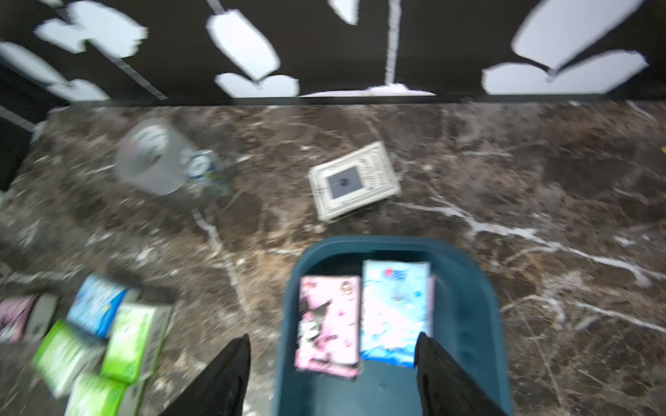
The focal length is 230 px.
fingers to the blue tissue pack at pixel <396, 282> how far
11.4 cm.
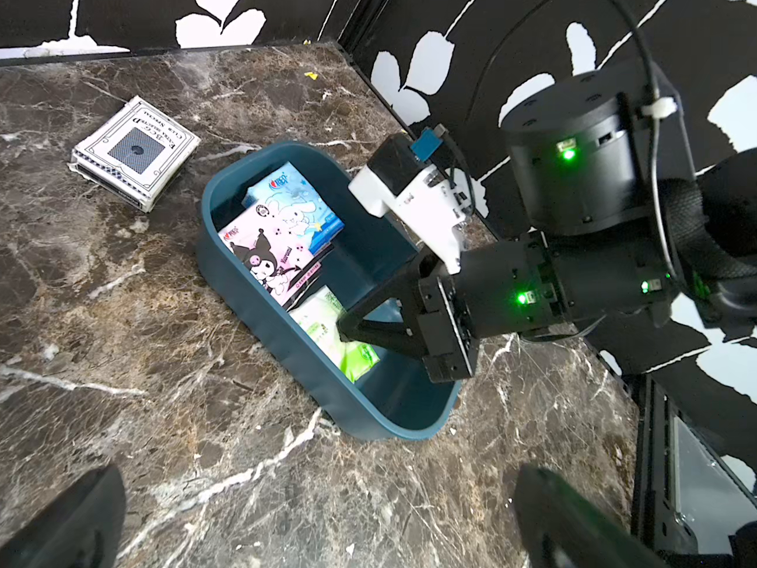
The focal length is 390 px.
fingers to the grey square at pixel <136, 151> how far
31.1 cm.
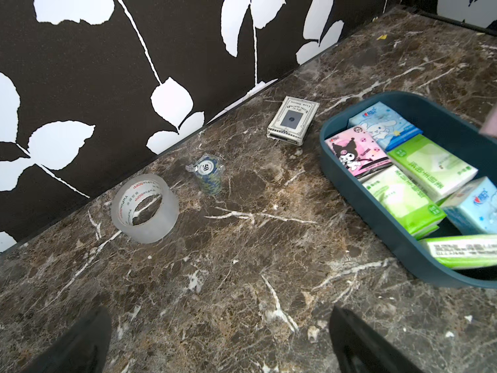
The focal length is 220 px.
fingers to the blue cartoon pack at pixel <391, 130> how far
33.6 cm.
